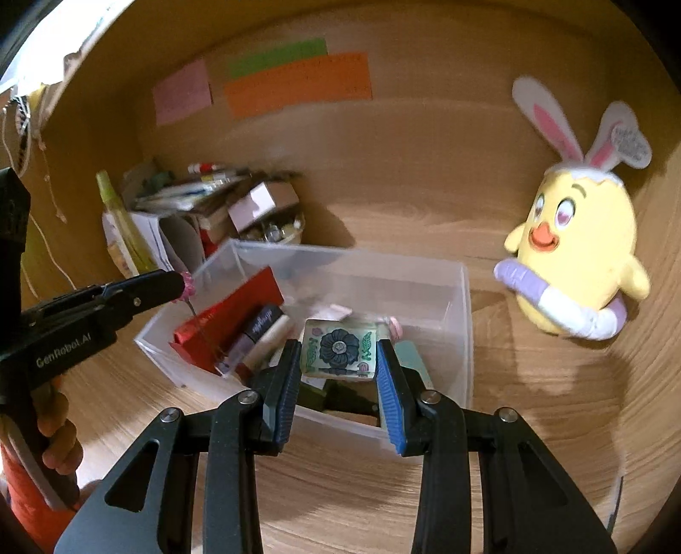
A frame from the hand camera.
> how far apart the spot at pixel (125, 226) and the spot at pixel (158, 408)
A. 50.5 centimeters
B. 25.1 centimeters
B.
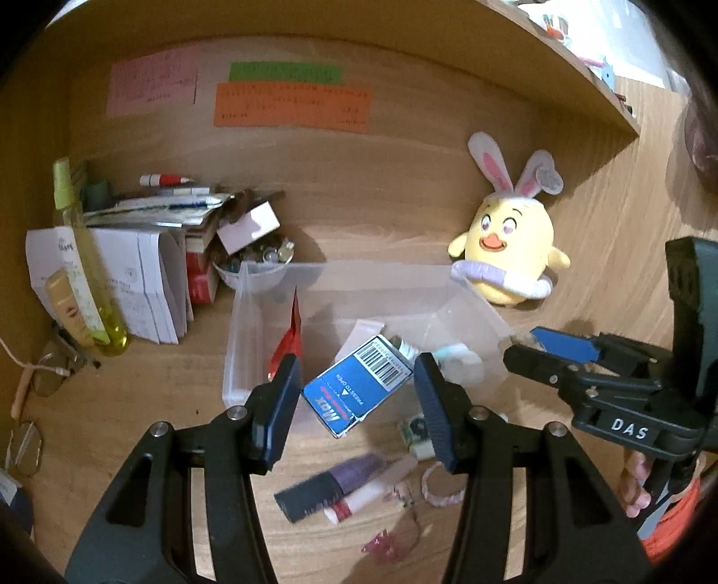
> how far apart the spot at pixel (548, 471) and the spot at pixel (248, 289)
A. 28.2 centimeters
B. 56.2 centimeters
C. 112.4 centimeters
A.
